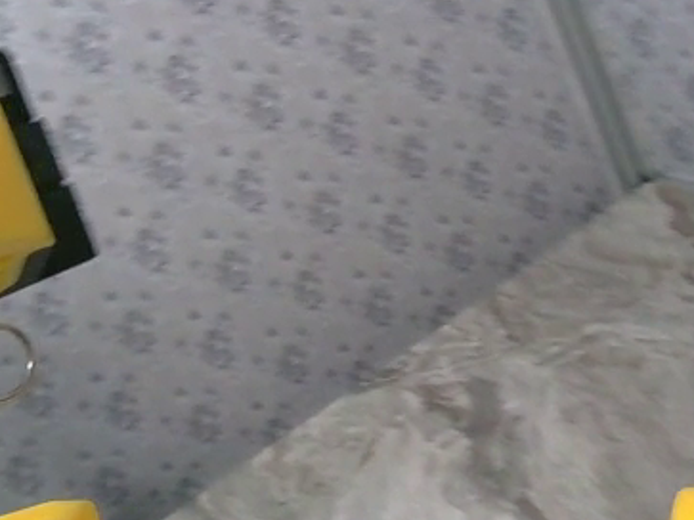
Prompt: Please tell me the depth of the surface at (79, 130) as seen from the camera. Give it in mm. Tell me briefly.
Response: The distance from the camera to the surface at (79, 130) is 718 millimetres.

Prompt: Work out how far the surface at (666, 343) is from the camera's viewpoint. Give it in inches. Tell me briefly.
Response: The estimated depth of the surface at (666, 343) from the camera is 23.9 inches.

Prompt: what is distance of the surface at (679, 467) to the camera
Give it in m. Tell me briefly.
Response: The surface at (679, 467) has a depth from the camera of 0.496 metres.

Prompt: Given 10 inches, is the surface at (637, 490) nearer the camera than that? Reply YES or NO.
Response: NO

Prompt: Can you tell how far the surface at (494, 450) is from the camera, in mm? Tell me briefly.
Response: In this image, the depth of the surface at (494, 450) is roughly 605 millimetres.

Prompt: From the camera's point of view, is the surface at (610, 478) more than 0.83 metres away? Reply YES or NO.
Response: NO

